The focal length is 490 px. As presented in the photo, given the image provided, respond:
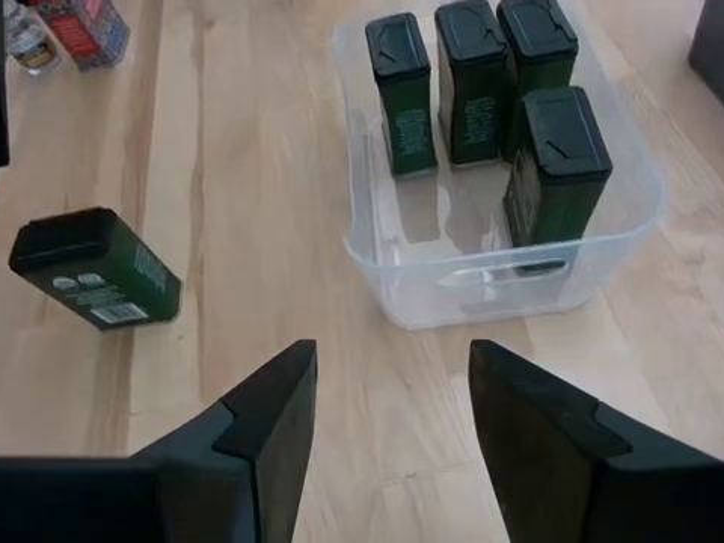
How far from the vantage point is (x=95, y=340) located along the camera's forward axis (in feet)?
1.023

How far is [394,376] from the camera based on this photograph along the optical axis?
0.268 m

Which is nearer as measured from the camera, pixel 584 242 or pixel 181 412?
pixel 584 242

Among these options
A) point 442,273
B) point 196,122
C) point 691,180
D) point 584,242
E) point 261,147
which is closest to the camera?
point 584,242

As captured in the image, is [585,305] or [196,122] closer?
[585,305]

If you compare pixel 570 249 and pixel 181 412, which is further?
pixel 181 412

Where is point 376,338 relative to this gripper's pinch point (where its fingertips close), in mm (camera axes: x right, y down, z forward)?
(1, 20, 172)

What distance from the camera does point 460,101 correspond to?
0.927ft

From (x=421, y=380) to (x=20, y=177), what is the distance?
38.8 cm

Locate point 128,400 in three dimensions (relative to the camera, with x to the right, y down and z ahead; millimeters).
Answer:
(-140, 77, 286)

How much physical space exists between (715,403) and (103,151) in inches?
18.08

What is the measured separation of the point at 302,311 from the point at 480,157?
153 millimetres

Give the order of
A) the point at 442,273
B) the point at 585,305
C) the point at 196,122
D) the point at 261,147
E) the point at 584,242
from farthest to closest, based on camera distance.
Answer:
the point at 196,122
the point at 261,147
the point at 585,305
the point at 442,273
the point at 584,242

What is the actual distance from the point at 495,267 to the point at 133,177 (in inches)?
11.98

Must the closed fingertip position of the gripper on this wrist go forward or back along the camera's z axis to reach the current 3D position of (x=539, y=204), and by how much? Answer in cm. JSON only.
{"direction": "forward", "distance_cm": 12.2}

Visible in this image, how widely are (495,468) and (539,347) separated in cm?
18.6

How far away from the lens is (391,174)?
342 millimetres

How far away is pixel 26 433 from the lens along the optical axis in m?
0.285

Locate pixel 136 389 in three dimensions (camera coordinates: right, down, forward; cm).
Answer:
(-13.6, 7.2, 28.8)

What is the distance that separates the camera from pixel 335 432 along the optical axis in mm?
257

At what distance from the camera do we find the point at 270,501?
66mm

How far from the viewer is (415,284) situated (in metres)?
0.238

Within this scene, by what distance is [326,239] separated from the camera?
1.061 ft

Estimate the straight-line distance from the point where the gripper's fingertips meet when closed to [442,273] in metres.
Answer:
0.123

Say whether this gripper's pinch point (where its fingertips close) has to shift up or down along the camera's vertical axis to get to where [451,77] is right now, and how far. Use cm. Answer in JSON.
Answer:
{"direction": "up", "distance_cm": 12.7}

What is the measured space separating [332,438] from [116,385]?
0.461 feet

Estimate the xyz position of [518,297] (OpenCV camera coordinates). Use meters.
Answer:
(0.081, 0.014, 0.255)
